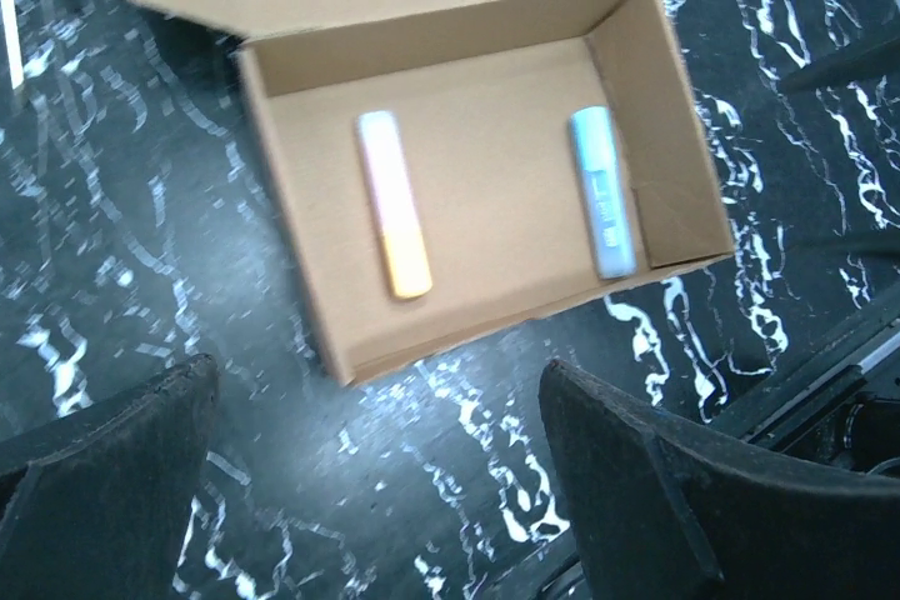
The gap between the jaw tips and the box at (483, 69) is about 29.3 cm.
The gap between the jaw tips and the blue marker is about 29.4 cm.
